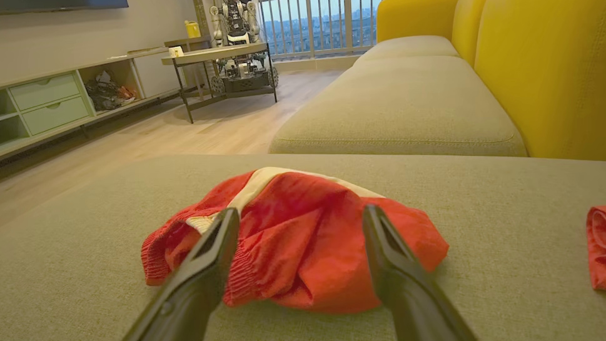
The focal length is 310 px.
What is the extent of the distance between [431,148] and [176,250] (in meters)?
0.543

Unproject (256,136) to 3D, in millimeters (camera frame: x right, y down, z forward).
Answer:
(-287, -208, 1895)

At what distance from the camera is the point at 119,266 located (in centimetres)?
30.9

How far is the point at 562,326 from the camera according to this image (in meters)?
0.196

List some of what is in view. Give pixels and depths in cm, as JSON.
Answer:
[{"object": "garment", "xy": [301, 265], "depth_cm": 21.5}]

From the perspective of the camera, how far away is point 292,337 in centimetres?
21.7

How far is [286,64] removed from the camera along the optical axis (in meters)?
4.241

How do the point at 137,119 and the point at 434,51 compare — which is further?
the point at 137,119

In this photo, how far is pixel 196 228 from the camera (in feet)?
0.743

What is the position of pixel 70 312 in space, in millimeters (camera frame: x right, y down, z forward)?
(-214, 131, 266)

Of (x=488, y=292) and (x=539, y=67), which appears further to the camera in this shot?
(x=539, y=67)

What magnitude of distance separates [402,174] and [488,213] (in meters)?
0.119

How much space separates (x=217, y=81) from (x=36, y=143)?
162.4cm

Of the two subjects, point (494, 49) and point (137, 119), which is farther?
point (137, 119)

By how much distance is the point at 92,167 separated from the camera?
1.731m

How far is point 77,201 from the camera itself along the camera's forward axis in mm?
478

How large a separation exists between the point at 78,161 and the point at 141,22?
174.7 cm

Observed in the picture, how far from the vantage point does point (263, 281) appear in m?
0.209
